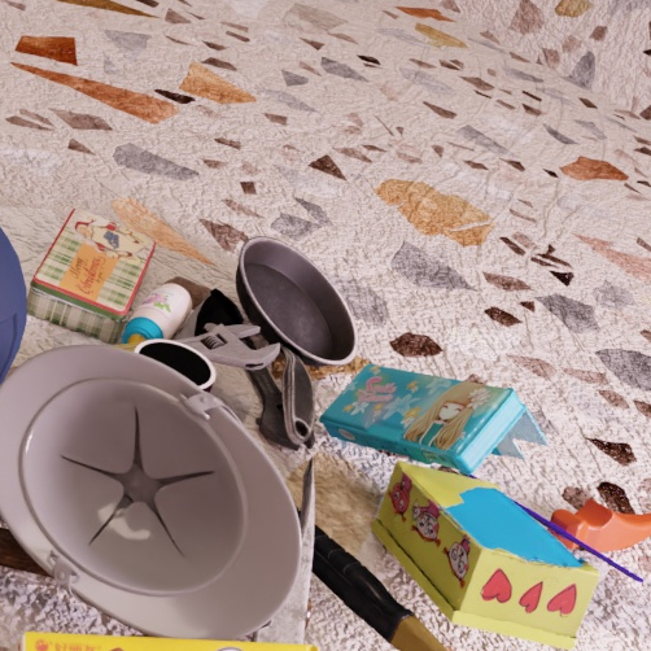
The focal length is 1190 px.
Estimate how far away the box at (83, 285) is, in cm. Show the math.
Edges: (110, 220), (67, 328)
Physical size ≈ 13.5 cm
Size in the image = √((110 - 67)² + (328 - 220)²) = 116 px
Depth = focal length × physical size / size in the image = 1190 × 13.5 / 116 = 138.5 cm
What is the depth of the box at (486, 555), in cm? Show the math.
Edges: (376, 516), (591, 598)
Physical size ≈ 20.9 cm
Size in the image = √((591 - 376)² + (598 - 516)²) = 230 px
Depth = focal length × physical size / size in the image = 1190 × 20.9 / 230 = 108.1 cm
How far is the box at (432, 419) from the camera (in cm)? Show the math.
Edges: (333, 402), (545, 442)
Physical size ≈ 22.2 cm
Size in the image = √((545 - 333)² + (442 - 402)²) = 216 px
Depth = focal length × physical size / size in the image = 1190 × 22.2 / 216 = 122.3 cm
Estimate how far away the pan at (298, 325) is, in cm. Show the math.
Edges: (244, 243), (312, 439)
Physical size ≈ 23.4 cm
Size in the image = √((312 - 244)² + (439 - 243)²) = 207 px
Depth = focal length × physical size / size in the image = 1190 × 23.4 / 207 = 134.5 cm
